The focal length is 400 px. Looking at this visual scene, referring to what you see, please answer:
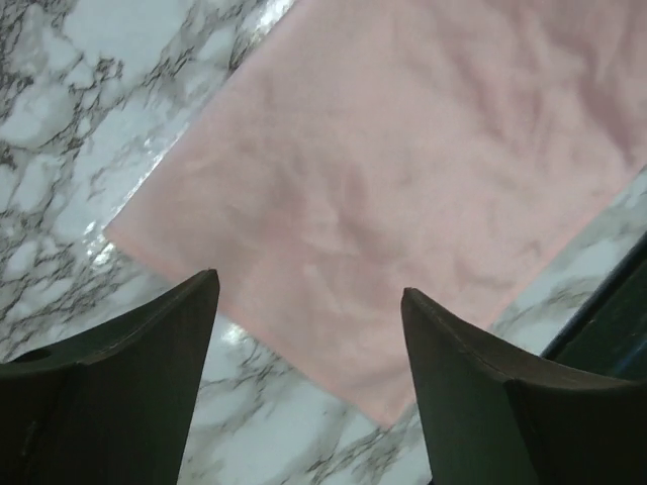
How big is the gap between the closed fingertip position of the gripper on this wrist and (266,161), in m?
0.106

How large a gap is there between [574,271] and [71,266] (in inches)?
13.50

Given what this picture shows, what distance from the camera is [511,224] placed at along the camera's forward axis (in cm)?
27.6

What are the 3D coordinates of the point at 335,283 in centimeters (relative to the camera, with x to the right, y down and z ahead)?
(0.6, 2.3, 25.6)

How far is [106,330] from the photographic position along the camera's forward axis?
98 mm

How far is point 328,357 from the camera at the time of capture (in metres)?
0.271

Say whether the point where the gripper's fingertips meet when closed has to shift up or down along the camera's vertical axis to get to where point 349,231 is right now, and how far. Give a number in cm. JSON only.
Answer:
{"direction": "up", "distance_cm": 2.8}

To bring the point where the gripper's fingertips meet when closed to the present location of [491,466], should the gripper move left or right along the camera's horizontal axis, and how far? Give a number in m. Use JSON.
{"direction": "right", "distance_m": 0.037}

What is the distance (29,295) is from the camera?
0.706 feet

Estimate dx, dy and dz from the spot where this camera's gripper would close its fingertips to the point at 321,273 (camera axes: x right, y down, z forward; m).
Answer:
(0.004, -0.002, 0.103)

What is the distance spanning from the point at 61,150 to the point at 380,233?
18.3cm

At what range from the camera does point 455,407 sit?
0.297 feet

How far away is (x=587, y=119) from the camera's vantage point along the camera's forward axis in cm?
26.7

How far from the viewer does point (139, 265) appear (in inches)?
8.84

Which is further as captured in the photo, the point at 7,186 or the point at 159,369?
the point at 7,186

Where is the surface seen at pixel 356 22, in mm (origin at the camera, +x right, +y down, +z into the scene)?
(17, -124, 216)

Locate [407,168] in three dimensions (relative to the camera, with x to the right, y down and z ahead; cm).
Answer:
(5.1, -4.9, 24.7)

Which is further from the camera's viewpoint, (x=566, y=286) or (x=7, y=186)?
(x=566, y=286)

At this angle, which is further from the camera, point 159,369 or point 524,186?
point 524,186

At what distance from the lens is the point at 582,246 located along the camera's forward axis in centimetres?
29.7

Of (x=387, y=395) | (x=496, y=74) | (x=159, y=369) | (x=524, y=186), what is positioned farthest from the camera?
(x=387, y=395)

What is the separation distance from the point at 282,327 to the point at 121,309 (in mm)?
96

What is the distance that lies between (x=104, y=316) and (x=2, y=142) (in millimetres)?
103

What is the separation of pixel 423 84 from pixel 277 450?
10.39 inches

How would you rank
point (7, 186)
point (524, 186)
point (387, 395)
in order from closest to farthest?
point (7, 186) → point (524, 186) → point (387, 395)

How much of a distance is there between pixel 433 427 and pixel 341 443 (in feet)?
0.685

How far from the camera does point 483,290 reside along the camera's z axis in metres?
0.286
